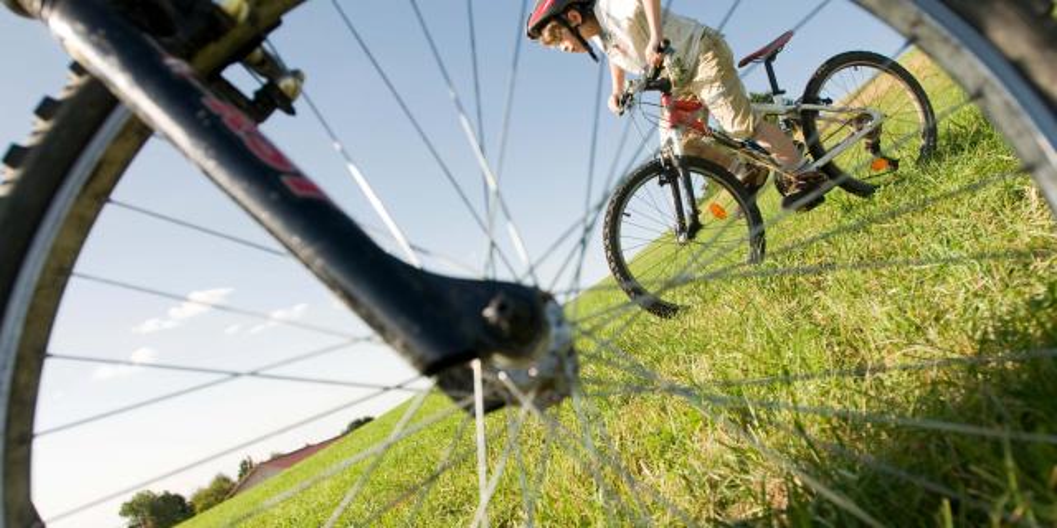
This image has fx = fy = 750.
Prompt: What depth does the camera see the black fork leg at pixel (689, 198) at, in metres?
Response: Somewhere near 2.544 metres.

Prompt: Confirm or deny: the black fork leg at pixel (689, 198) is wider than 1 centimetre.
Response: Yes.

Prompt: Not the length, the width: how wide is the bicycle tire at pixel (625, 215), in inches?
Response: roughly 19.9 inches

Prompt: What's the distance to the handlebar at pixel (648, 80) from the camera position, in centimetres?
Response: About 256.1 centimetres.

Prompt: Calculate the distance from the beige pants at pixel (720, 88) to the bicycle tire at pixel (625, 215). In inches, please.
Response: Looks like 23.8 inches.

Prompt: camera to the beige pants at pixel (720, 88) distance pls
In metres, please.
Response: Its depth is about 2.675 metres.

